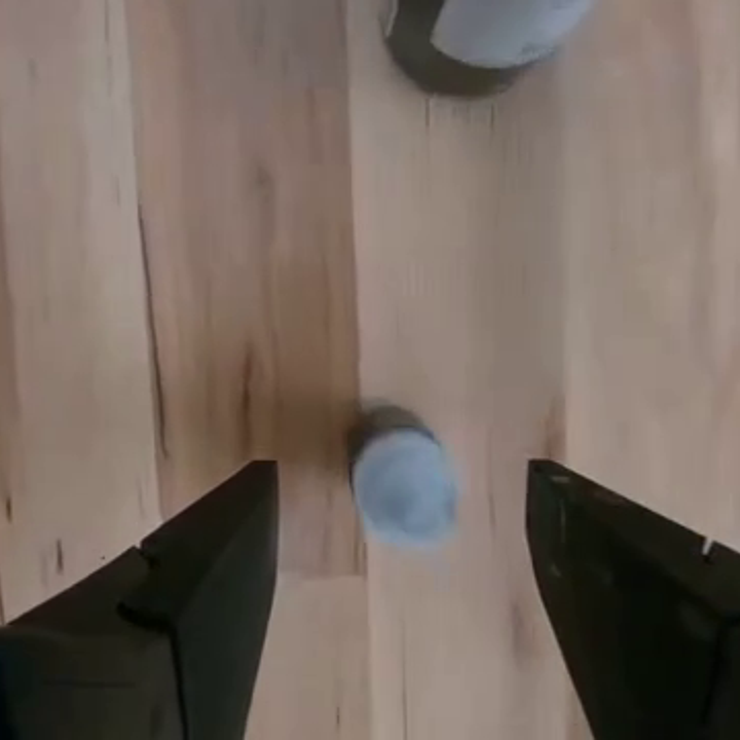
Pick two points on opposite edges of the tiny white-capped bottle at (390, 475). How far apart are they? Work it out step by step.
Real size: about 1.7 cm
Edge pixels: (352, 475), (455, 475)
Apparent size = 455 - 352 = 103 px
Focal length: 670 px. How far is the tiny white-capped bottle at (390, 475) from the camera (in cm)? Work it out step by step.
Distance = focal length * real size / apparent size = 670 * 1.7 / 103 = 11.1 cm
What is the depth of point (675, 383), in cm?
14.3
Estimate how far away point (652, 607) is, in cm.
6.9
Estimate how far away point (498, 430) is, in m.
0.143
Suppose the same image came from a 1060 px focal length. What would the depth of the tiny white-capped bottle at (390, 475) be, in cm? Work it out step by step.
Distance = focal length * real size / apparent size = 1060 * 1.7 / 103 = 17.5 cm
